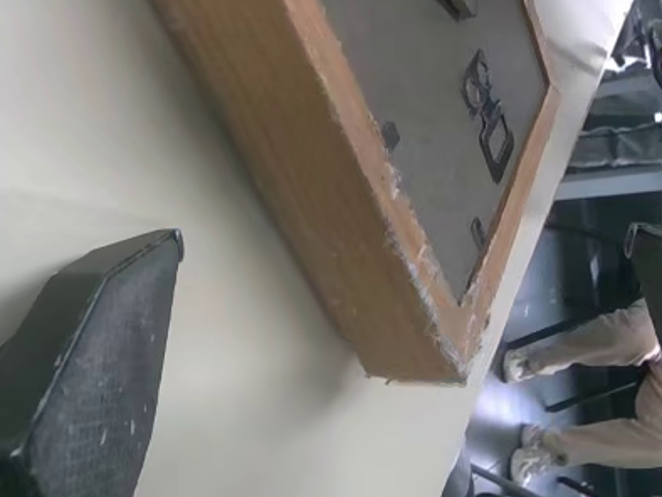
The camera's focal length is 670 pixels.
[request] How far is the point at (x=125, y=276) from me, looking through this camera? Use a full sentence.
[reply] The camera depth at the point at (x=125, y=276) is 0.08 m.
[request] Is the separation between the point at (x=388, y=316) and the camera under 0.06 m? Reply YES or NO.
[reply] NO
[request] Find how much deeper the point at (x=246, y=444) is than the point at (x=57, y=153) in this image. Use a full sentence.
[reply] The depth of the point at (x=246, y=444) exceeds that of the point at (x=57, y=153) by 0.02 m.
